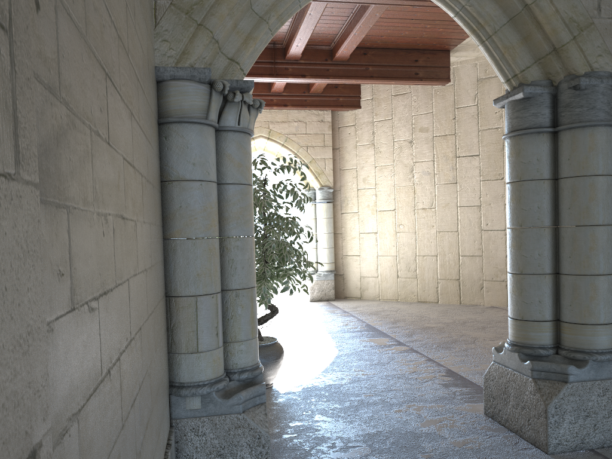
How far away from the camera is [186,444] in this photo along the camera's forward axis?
215cm

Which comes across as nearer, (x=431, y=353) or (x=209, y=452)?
(x=209, y=452)

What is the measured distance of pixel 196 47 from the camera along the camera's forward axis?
2.13 meters

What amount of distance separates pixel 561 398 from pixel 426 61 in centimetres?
527

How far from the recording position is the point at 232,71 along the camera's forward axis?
7.59 ft

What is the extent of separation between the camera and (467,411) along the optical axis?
307 cm

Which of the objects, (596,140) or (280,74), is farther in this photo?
(280,74)

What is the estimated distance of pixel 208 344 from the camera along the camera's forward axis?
217cm

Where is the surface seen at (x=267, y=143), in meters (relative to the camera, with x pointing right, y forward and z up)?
(-0.59, 8.06, 1.68)

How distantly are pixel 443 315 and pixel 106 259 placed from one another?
5.94 metres

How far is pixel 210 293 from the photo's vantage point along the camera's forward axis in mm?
2174

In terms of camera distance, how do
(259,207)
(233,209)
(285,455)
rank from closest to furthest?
(233,209) → (285,455) → (259,207)

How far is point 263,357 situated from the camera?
3.53 m

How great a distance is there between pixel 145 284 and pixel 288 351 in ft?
11.1

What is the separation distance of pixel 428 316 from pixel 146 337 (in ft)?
17.7

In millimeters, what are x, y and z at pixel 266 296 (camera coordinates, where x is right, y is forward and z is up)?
(-260, 3522, -279)

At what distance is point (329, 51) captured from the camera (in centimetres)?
647

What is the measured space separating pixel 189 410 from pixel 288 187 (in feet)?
26.4

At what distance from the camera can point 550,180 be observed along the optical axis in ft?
8.49

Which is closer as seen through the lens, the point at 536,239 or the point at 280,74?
the point at 536,239

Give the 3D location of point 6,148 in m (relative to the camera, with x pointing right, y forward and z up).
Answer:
(-0.27, 0.48, 0.10)

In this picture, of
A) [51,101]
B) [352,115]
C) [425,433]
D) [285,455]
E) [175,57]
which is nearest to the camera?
[51,101]

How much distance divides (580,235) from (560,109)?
61 centimetres
